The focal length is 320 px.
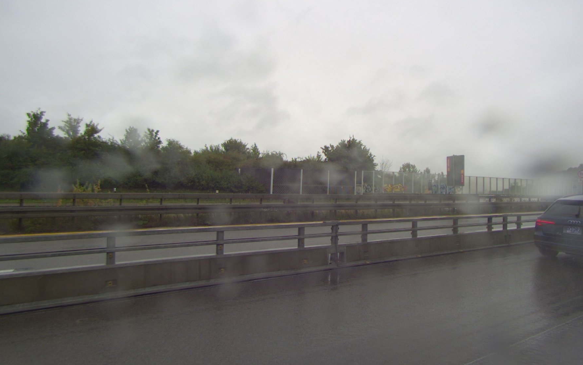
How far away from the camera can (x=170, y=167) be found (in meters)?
36.0

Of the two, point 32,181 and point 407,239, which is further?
point 32,181

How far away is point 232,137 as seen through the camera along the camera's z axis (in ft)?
166

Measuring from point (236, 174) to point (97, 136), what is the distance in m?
15.7

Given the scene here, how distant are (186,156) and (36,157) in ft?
46.2

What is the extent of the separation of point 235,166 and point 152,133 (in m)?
10.0

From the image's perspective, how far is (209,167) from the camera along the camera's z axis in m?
38.5

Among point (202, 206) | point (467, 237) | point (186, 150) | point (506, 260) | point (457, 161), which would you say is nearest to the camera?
point (506, 260)

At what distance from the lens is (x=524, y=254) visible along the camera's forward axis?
717 centimetres

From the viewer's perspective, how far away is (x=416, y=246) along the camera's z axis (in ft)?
23.8

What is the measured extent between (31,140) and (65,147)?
276 cm

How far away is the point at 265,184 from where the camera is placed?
39.6 metres

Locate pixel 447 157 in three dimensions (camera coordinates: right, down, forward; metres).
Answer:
(10.88, -1.65, 22.61)

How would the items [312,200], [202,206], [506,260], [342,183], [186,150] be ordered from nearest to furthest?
[506,260] < [202,206] < [312,200] < [186,150] < [342,183]

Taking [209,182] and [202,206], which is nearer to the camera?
[202,206]

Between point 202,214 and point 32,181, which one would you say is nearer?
point 202,214

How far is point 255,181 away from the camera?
3936 cm

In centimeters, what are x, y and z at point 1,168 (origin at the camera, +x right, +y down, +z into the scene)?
(-2536, -120, 2830)

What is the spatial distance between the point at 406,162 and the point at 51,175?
204 feet

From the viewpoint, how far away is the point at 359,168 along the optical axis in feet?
146

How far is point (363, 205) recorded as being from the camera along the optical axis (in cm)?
1629

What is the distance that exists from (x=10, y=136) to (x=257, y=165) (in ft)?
84.3

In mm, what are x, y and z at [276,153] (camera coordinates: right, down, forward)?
(-2126, -3983, 46183)
